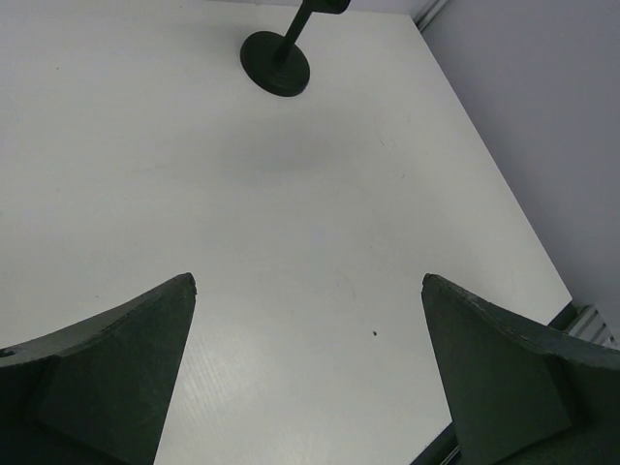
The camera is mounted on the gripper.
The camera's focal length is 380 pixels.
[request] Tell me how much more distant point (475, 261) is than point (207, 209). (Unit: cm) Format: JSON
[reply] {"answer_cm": 20.2}
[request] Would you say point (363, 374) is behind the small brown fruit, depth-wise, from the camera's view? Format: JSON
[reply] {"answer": null}
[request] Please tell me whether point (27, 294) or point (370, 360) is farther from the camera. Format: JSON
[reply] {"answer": "point (370, 360)"}
